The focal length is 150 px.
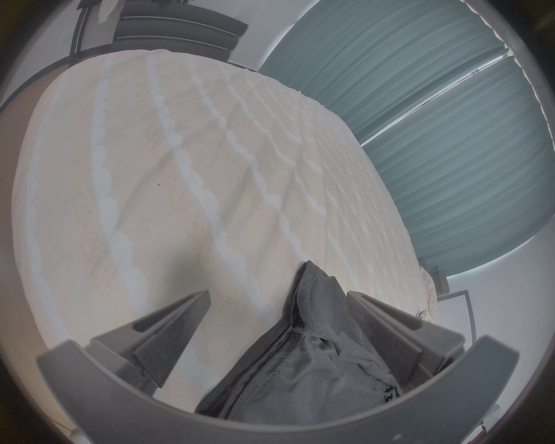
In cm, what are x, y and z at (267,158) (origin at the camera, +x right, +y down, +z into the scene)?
(-1.4, -9.2, 20.6)

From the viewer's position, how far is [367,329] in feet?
0.203

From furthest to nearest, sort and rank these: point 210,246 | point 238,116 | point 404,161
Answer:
point 404,161 → point 238,116 → point 210,246

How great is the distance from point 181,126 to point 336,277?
0.918 ft

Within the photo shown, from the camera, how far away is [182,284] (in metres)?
0.093

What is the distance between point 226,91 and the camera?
0.215 meters

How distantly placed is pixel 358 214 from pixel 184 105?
395 millimetres

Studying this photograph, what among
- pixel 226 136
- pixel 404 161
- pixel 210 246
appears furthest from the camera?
pixel 404 161

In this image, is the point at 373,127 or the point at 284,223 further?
the point at 373,127

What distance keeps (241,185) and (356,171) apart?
1.610ft

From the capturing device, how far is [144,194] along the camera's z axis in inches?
3.75

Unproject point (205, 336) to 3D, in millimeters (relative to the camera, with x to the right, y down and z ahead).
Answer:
(-52, 84, 87)

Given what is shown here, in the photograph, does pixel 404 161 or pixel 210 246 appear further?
pixel 404 161

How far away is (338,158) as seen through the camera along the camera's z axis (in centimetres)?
41.9

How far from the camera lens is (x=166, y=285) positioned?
0.280 ft

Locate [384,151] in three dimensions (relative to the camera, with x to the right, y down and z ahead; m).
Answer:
(0.989, -0.654, 1.120)

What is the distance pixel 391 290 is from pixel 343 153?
47.0cm

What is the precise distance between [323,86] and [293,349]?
6.106ft

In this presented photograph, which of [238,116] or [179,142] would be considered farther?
[238,116]

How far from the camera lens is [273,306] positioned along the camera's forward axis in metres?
0.130

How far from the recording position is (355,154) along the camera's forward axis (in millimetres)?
640

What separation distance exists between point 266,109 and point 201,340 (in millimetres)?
381

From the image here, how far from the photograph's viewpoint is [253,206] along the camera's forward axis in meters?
0.159
